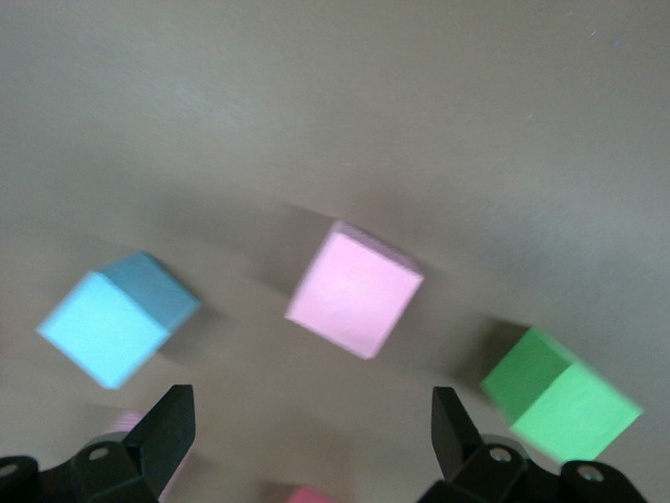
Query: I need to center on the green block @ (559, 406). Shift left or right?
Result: right
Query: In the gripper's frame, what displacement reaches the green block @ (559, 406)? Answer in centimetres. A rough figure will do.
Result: right by 16 cm; down by 5 cm; forward by 10 cm
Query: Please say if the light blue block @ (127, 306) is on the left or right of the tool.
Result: left
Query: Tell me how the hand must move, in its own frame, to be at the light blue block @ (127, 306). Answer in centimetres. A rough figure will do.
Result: left by 12 cm; up by 2 cm; forward by 9 cm
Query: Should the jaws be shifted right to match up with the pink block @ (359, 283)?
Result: yes
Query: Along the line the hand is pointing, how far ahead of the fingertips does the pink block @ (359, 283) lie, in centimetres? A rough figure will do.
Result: roughly 9 cm
